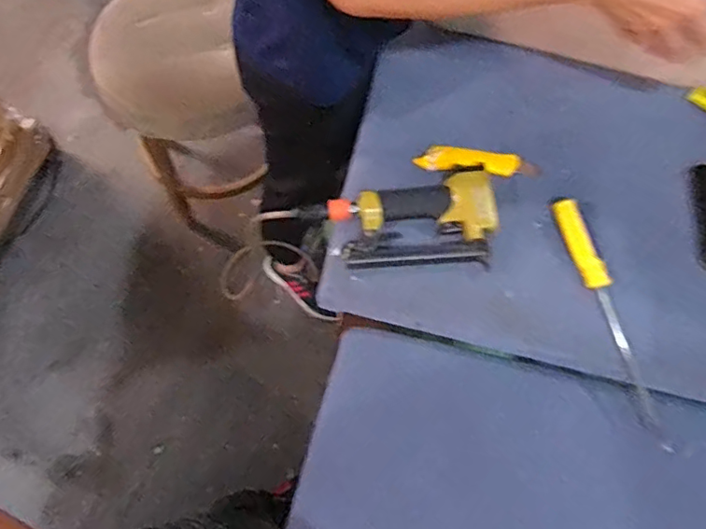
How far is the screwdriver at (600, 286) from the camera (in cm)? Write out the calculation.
Edge pixels: (556, 199), (657, 423)
Actual span across the view ≈ 29.7 cm
Span in pixels = √((657 - 556)² + (423 - 199)²) = 246 px
Focal length ≈ 530 px
Depth = focal length × actual span / span in pixels = 530 × 29.7 / 246 = 64.0 cm
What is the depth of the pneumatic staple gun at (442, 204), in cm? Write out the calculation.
Edge pixels: (348, 213), (497, 207)
Actual span across the view ≈ 19.5 cm
Span in pixels = √((497 - 348)² + (213 - 207)²) = 149 px
Depth = focal length × actual span / span in pixels = 530 × 19.5 / 149 = 69.4 cm
